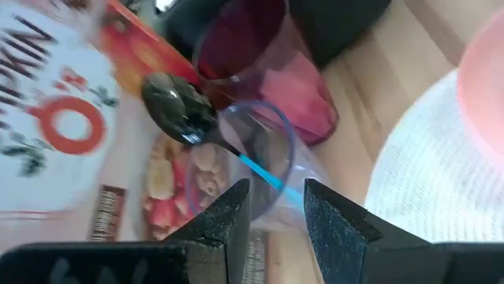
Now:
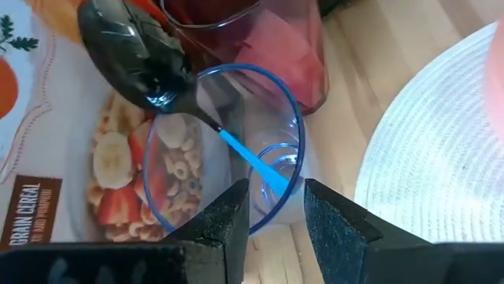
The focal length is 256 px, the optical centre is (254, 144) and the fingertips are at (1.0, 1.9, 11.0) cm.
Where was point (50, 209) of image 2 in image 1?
[119, 210]
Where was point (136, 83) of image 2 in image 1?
[175, 126]
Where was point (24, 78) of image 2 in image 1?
[109, 124]
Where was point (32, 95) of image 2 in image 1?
[113, 134]
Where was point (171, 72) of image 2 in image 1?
[200, 117]
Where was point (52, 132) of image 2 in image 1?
[123, 157]
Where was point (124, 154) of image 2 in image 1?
[168, 174]
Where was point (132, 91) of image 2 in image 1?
[173, 132]
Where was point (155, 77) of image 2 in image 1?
[189, 122]
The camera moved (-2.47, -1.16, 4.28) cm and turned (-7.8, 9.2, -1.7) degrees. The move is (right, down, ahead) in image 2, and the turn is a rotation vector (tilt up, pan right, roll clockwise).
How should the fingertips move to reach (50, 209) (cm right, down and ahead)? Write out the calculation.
Match in image 1: (119, 210)
Lens distortion: small
With the camera's turn undone = (119, 210) rotated by (7.8, -9.2, 1.7) degrees = (64, 174)
Parallax in y = 174 - 209 = -35 px
Pixels from centre = 174 - 144 = 30 px
Depth = (focal length * move down - pixels from centre * move ahead) / parallax = (256 * (-1.16) - 30 * 4.28) / (-35) = (-296.96 - 128.4) / (-35) = -425.36 / (-35) = 12.2 cm
Right of the camera ≈ -9.9 cm
Down from the camera ≈ 3.1 cm
From the fingertips = (right, down, depth) - fingertips = (-9.9, 3.1, 12.2) - (1.0, 1.9, 11.0) = (-10.9, 1.2, 1.2) cm
Between the fingers? no
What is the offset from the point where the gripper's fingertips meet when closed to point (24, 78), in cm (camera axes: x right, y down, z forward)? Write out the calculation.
Match in image 1: (109, 124)
Lens distortion: small
With the camera's turn undone = (109, 124) rotated by (7.8, -9.2, 1.7) degrees = (46, 78)
Parallax in x = 46 - 24 = 22 px
Pixels from centre = 46 - 254 = -208 px
Depth = (focal length * move right - pixels from centre * move ahead) / parallax = (256 * (-2.47) - (-208) * 4.28) / 22 = (-632.32 - (-890.24)) / 22 = 257.92 / 22 = 11.7 cm
Right of the camera ≈ -10.7 cm
Down from the camera ≈ -3.1 cm
From the fingertips = (right, down, depth) - fingertips = (-10.7, -3.1, 11.7) - (1.0, 1.9, 11.0) = (-11.7, -5.0, 0.7) cm
Between the fingers? no
